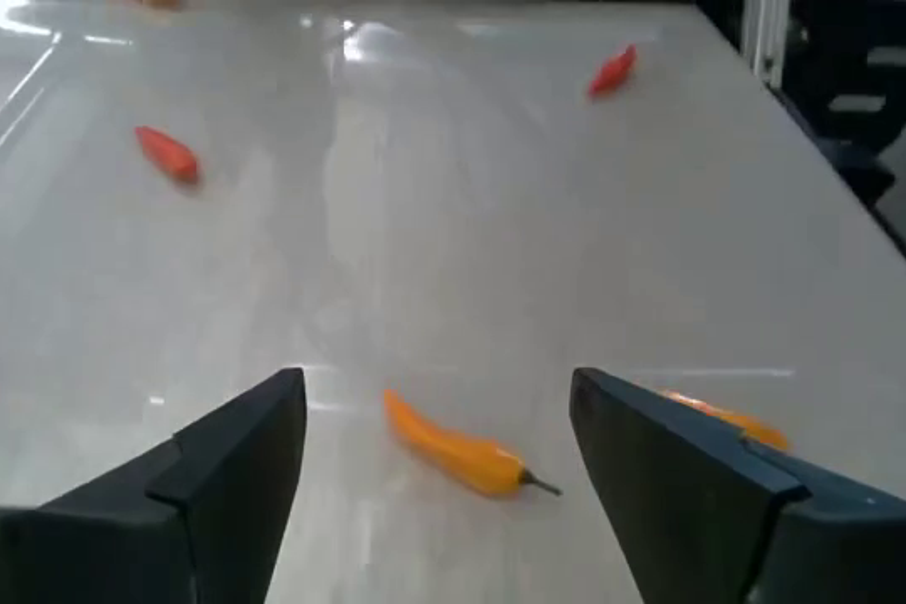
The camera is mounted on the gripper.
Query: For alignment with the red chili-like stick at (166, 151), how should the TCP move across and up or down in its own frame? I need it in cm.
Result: Left 12.4cm, then up 3.6cm
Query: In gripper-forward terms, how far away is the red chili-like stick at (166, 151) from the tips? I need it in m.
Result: 0.191m
